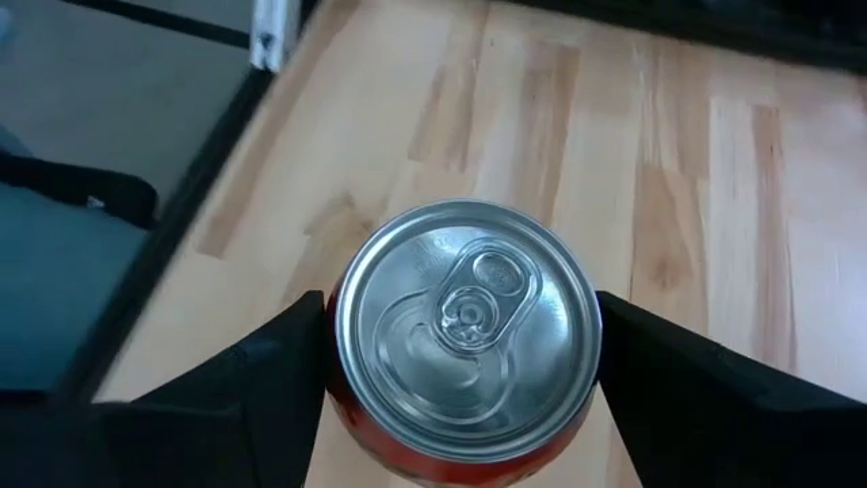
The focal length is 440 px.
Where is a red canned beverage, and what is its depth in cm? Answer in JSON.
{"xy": [465, 307], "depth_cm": 8.9}
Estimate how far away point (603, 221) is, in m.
0.246
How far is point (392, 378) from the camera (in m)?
0.084
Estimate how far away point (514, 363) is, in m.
0.085
